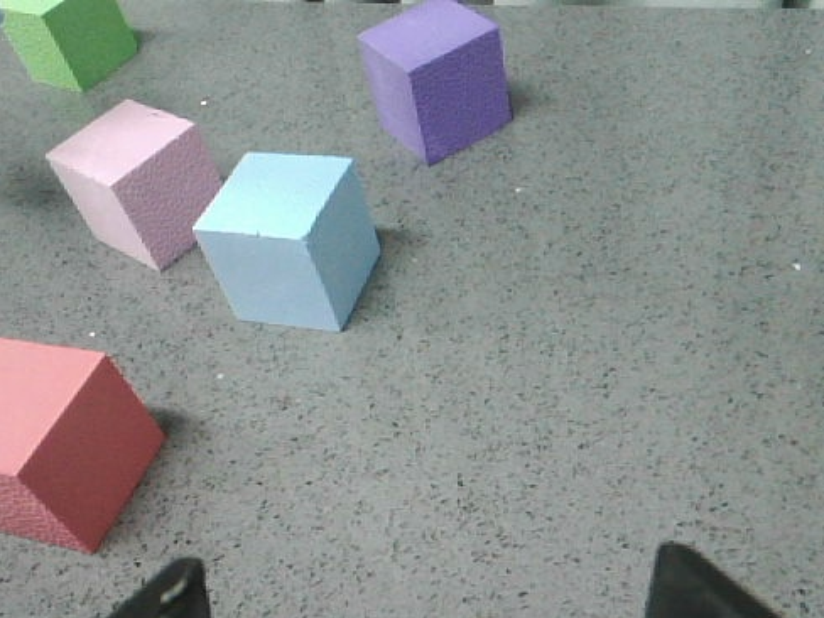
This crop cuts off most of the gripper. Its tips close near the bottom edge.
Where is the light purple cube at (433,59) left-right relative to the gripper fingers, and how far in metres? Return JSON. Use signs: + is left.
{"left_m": 0.002}
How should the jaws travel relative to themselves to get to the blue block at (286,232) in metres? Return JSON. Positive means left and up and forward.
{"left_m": 0.067, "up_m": 0.005, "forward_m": 0.272}
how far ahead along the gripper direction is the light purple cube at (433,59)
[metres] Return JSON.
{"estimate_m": 0.381}
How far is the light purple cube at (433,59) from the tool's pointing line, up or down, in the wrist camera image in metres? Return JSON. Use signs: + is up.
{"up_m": 0.077}
